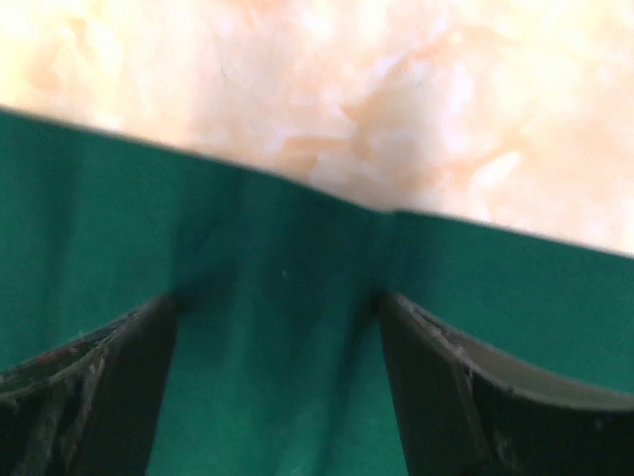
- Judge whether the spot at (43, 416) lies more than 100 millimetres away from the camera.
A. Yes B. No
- B
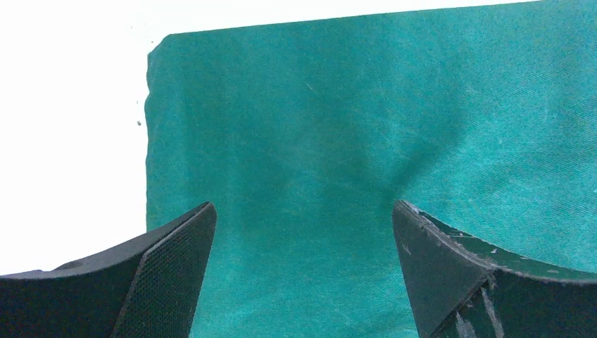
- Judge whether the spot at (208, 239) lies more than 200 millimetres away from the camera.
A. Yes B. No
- B
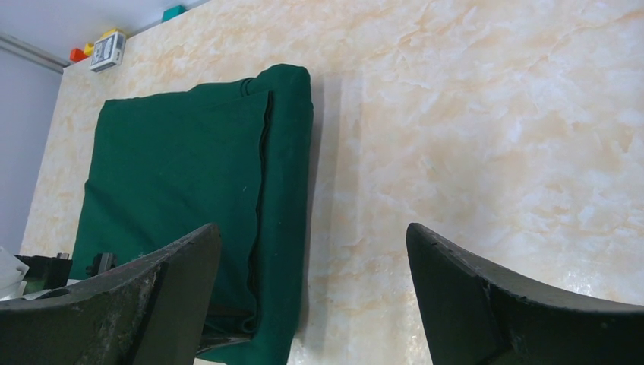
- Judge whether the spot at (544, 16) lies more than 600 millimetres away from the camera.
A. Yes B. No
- B
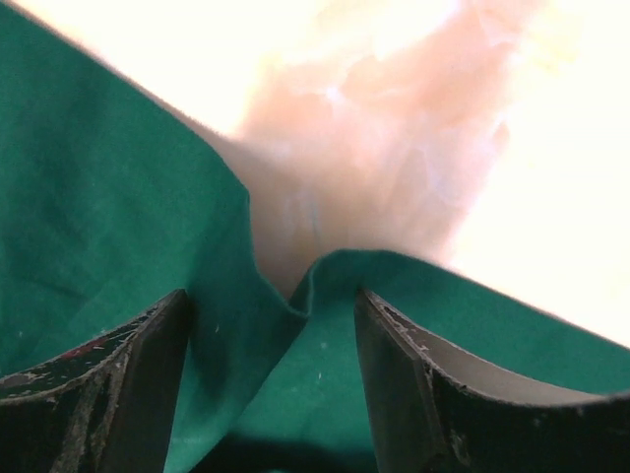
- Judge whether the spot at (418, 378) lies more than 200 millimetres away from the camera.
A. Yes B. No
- B
